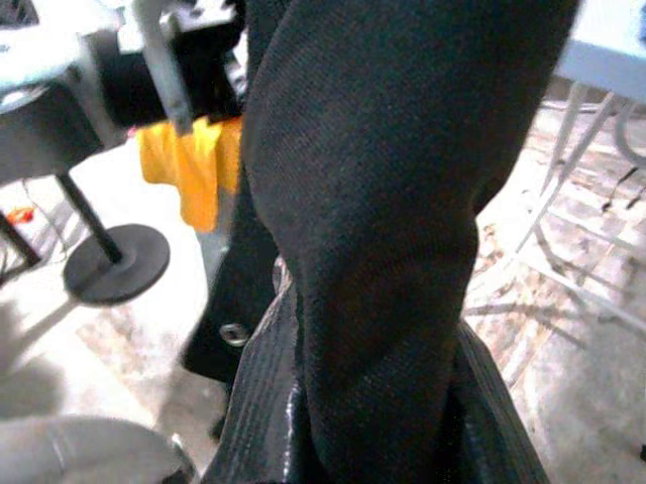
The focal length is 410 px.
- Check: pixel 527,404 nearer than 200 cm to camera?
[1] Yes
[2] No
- 1
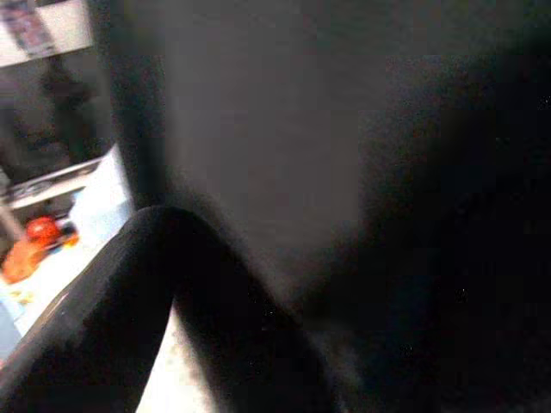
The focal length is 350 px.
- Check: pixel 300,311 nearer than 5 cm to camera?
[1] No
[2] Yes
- 1
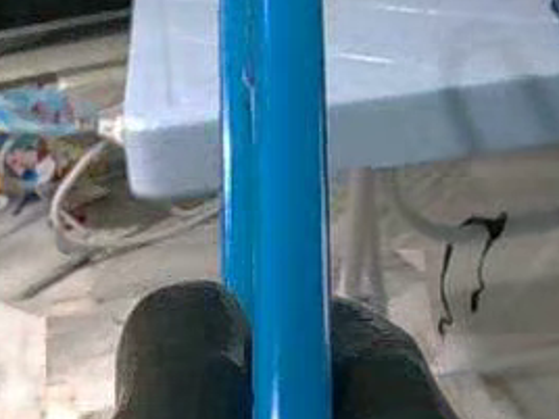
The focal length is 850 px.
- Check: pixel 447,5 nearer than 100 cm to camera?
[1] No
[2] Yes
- 2
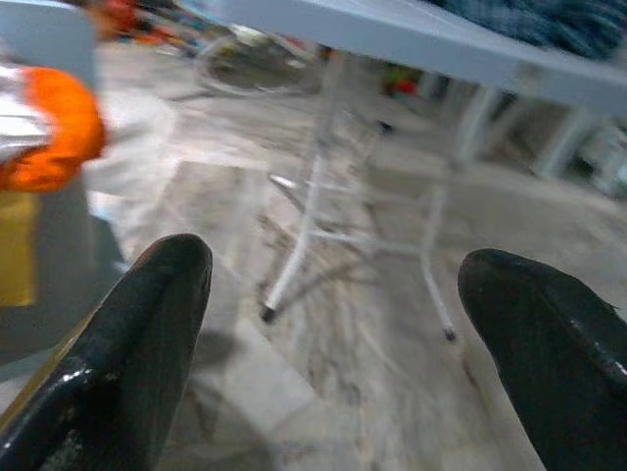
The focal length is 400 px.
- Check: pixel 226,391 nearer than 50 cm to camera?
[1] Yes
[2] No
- 2
